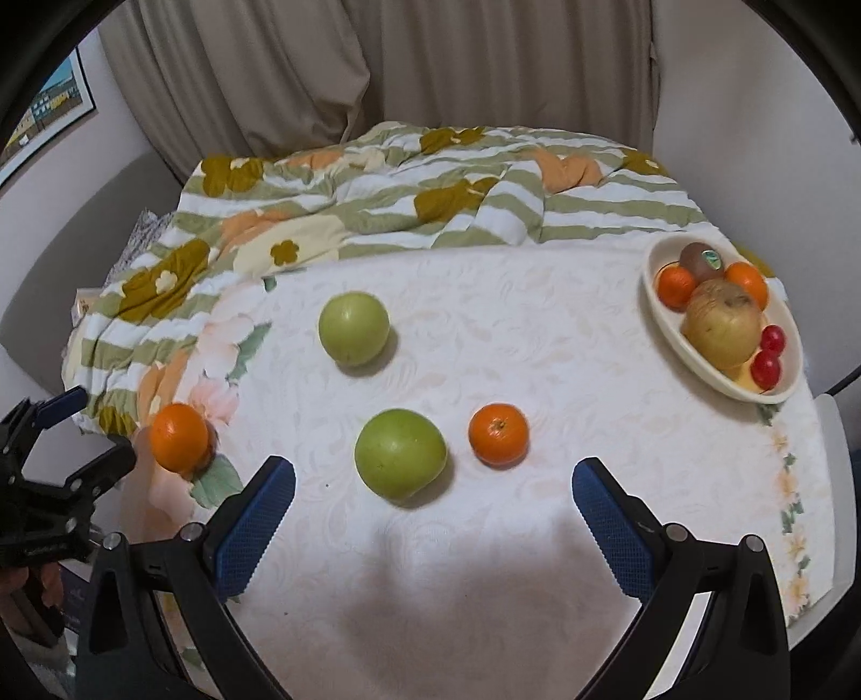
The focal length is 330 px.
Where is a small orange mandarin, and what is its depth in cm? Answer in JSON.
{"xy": [499, 434], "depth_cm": 18.3}
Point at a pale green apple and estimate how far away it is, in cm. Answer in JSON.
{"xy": [354, 328], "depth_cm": 22.6}
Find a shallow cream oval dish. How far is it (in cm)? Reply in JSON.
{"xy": [665, 318], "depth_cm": 20.0}
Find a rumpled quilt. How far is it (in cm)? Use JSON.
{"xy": [377, 205], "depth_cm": 69.8}
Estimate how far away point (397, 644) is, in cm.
14.5
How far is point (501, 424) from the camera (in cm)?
18.5
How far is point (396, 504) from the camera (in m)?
0.196
